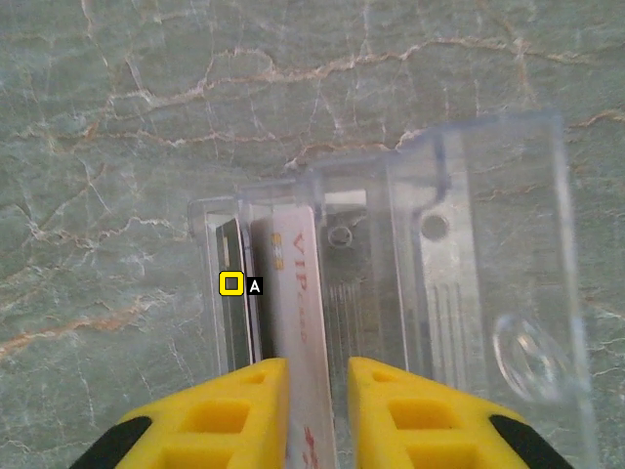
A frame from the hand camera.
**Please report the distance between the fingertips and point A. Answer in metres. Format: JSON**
{"answer_m": 0.087}

